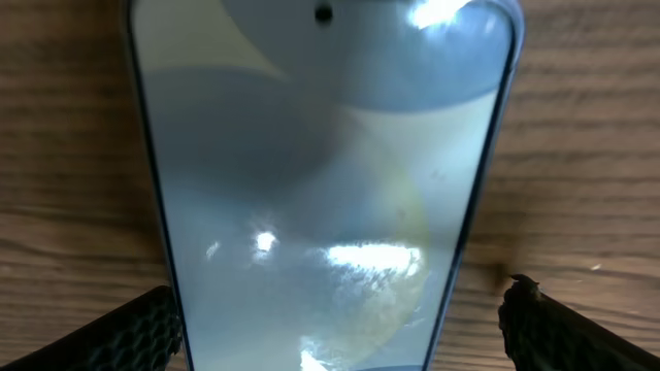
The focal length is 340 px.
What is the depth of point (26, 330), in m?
0.109
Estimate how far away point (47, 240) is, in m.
0.094
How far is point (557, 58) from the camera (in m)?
0.074
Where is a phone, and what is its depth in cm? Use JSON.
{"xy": [322, 102], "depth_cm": 7.0}
